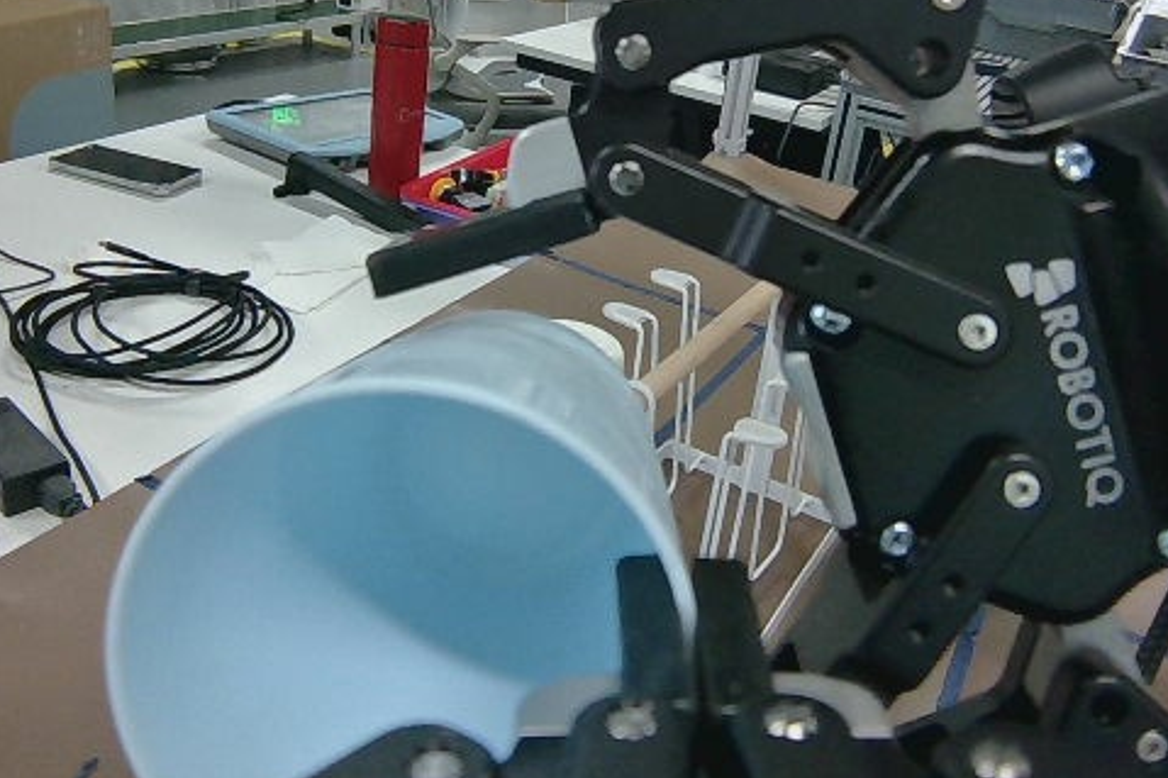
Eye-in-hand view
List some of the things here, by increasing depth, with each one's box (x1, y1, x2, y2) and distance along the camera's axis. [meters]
- black coiled cable: [10, 241, 295, 388]; 1.022 m
- red cylinder: [368, 17, 432, 200]; 1.321 m
- red box: [400, 139, 512, 222]; 1.327 m
- smartphone: [49, 144, 202, 198]; 1.329 m
- blue tablet device: [205, 88, 463, 161]; 1.518 m

